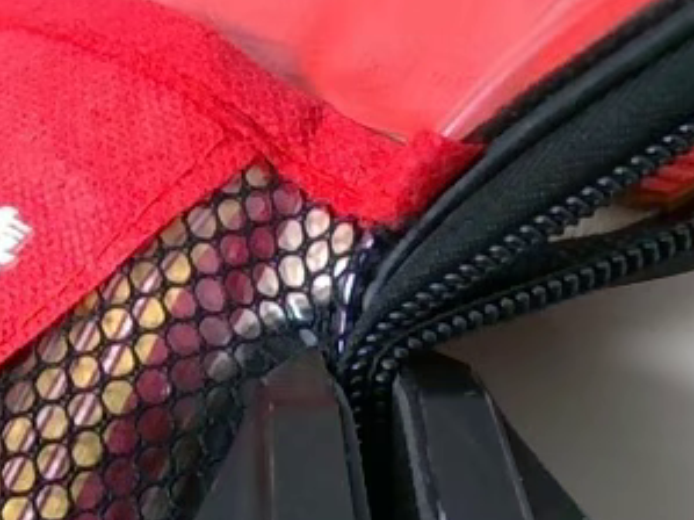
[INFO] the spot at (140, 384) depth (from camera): 9.5 cm
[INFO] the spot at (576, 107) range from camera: 7.9 cm
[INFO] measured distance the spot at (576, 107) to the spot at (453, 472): 3.2 cm
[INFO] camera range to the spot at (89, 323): 9.8 cm
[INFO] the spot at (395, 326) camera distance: 8.6 cm
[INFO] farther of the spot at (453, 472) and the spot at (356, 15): The spot at (356, 15)
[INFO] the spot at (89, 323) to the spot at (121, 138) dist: 2.2 cm
